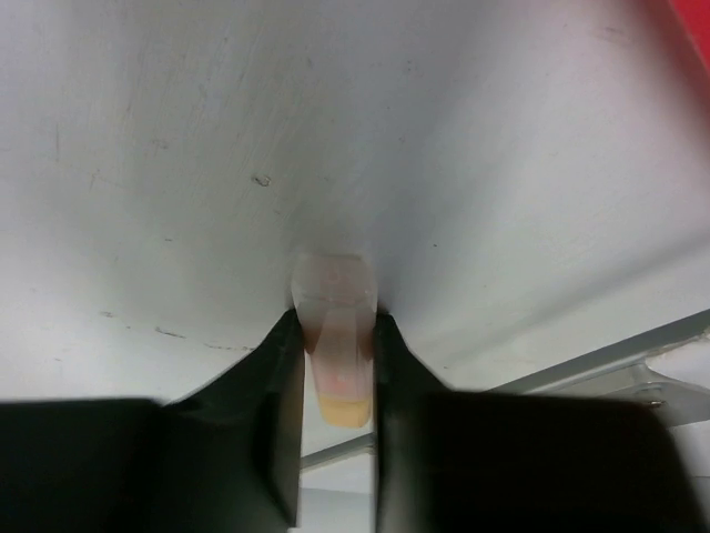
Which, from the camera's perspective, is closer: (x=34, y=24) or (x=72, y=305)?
(x=34, y=24)

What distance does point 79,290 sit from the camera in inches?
5.19

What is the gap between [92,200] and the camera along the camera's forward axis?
0.098m

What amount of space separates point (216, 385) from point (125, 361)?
11.9 centimetres

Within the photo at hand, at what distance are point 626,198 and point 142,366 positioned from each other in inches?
7.32

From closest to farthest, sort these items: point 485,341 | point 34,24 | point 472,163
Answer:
point 34,24
point 472,163
point 485,341

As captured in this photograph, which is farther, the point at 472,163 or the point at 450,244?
the point at 450,244

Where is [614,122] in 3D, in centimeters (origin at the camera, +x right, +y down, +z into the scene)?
(4.7, -2.8, 7.9)

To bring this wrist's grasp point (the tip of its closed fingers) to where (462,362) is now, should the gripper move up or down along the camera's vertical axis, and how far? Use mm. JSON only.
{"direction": "down", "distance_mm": 20}

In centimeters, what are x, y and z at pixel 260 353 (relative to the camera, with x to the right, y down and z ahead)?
(-2.3, 1.9, 10.4)

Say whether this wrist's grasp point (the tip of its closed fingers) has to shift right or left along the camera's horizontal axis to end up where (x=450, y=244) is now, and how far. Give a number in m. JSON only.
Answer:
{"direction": "right", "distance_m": 0.030}

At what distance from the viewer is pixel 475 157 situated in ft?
0.284

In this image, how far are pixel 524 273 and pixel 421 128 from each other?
61mm

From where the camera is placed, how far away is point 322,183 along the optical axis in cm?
9.3

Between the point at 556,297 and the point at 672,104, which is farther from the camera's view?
the point at 556,297

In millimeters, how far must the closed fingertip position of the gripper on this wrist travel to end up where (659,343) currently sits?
118

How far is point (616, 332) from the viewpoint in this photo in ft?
0.505

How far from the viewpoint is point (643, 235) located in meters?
0.107

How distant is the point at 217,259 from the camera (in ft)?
0.383

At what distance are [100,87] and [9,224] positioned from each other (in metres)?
0.056

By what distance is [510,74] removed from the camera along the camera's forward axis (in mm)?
72

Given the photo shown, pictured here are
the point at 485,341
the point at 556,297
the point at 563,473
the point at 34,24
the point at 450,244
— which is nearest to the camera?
the point at 563,473

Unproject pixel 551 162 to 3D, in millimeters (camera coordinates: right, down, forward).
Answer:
(39, -22, 87)

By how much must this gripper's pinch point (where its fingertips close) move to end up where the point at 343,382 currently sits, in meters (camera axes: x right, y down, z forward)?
(0.001, 0.022, 0.001)

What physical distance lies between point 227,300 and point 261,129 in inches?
2.70

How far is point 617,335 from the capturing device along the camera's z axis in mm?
157

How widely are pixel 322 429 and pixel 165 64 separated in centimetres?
25.8
